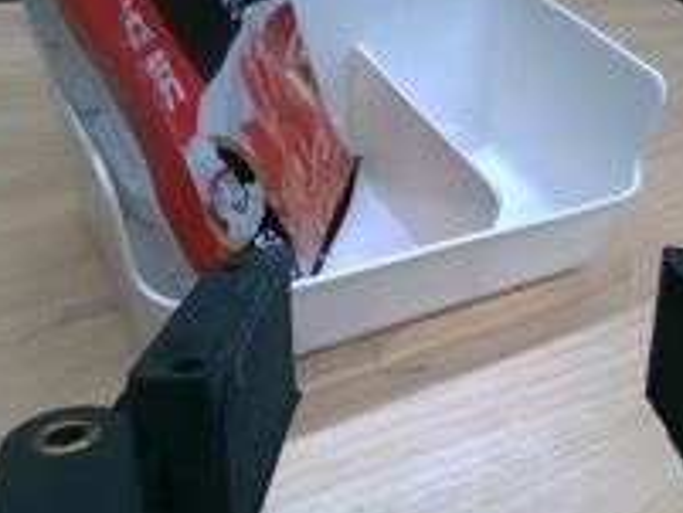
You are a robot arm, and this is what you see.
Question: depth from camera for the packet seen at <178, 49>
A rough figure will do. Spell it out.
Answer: twenty-five centimetres

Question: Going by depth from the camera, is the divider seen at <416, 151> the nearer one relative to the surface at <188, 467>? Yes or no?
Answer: no

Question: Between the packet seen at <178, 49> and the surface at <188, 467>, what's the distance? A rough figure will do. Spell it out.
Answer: twenty centimetres

